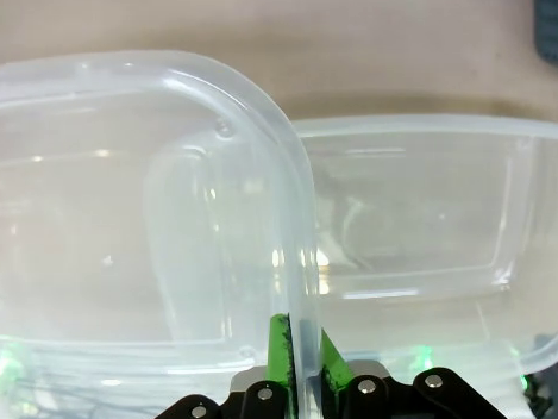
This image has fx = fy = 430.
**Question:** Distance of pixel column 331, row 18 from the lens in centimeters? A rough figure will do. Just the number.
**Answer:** 30

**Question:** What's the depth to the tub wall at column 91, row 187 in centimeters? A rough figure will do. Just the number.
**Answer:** 31

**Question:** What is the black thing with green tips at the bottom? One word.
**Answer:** Gripper

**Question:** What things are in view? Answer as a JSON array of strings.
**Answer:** ["clear plastic container", "clear plastic container", "gripper with green-tipped fingers", "light tabletop", "dark object at the top right corner"]

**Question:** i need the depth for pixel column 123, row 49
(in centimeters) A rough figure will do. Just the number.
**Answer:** 30

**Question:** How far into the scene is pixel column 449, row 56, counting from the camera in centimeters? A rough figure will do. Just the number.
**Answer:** 30

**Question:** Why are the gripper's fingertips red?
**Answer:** The gripper's fingertips are green, not red.

